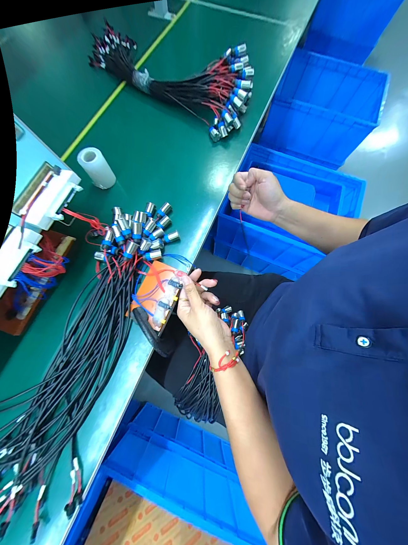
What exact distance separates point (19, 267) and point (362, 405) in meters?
0.40

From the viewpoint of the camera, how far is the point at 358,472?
134 mm

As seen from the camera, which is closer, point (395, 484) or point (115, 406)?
point (395, 484)

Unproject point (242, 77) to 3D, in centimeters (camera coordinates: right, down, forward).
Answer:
(9.2, -46.8, 44.1)

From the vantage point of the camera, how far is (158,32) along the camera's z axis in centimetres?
66.3

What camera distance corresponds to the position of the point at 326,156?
1.06 meters

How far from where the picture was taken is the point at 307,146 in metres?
1.08

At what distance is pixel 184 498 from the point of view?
524 millimetres

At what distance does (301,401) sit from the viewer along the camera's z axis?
0.18 m

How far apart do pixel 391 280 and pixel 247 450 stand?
0.28 meters

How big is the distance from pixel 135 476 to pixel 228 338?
0.58 meters

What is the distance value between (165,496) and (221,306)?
552mm

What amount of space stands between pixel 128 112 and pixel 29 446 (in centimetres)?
77.0

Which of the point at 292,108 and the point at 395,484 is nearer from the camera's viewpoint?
the point at 395,484

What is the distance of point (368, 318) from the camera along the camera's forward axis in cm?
17.9

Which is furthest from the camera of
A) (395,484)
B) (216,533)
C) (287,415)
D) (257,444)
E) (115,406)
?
(216,533)

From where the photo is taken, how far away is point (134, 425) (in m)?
0.73

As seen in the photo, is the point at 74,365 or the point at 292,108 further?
the point at 292,108

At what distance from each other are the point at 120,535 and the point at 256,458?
71.0cm

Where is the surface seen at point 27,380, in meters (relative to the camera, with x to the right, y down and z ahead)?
(-0.340, 0.208, 0.354)

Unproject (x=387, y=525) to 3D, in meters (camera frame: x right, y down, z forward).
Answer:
(0.115, 0.158, 0.115)

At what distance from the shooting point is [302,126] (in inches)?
39.20

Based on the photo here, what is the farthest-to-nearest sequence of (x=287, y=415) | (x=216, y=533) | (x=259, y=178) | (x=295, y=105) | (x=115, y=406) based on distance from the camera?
(x=295, y=105), (x=216, y=533), (x=259, y=178), (x=115, y=406), (x=287, y=415)
